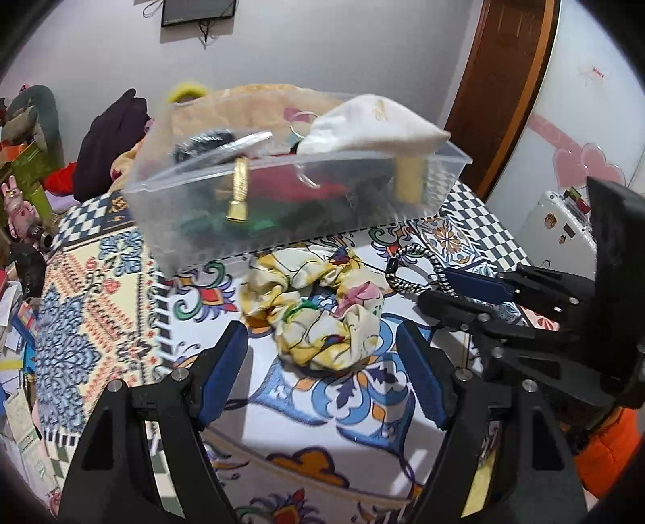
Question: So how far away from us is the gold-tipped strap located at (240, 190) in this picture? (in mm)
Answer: 104 millimeters

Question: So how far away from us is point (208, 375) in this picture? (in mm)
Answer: 73 millimeters

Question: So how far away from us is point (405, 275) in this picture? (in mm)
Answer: 181 millimeters

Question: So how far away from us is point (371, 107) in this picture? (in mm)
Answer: 155 millimeters

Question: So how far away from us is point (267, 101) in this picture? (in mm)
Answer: 221 millimeters

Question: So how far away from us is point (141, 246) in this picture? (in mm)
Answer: 163 millimeters

